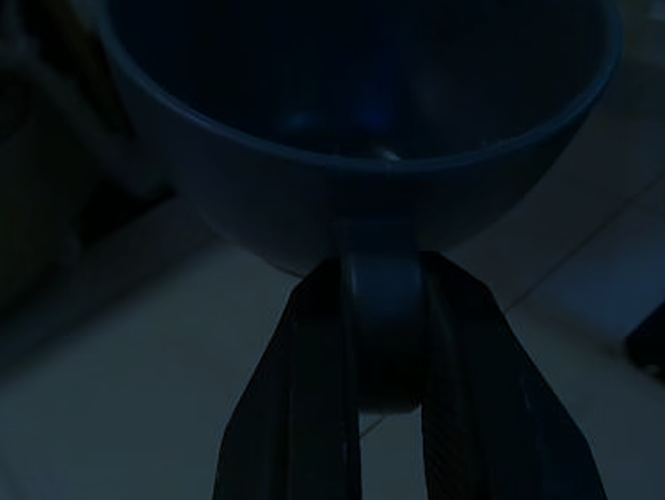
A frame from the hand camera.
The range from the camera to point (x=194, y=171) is 0.11 m.
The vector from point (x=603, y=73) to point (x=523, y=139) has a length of 0.02 m.
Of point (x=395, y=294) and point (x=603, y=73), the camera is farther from point (x=603, y=73).
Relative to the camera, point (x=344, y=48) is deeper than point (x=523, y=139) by 0.07 m.
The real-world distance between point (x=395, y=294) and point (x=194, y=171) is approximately 0.04 m.
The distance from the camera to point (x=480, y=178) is 0.10 m.
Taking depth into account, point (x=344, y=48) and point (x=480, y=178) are 0.08 m apart.
